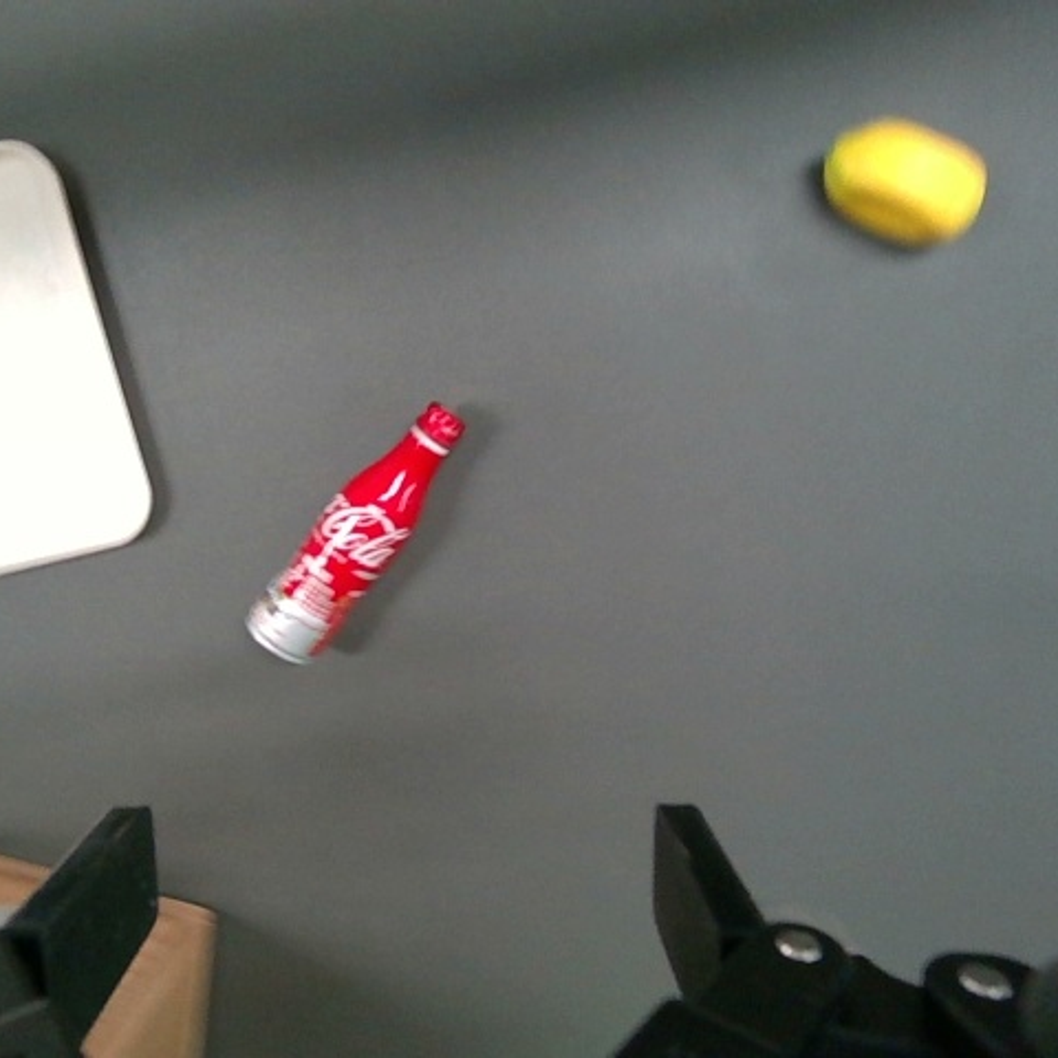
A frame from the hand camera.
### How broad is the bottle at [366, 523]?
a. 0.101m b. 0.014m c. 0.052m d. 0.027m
c

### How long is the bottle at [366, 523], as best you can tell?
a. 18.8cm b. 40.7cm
a

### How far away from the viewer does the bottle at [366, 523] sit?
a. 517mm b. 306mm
a

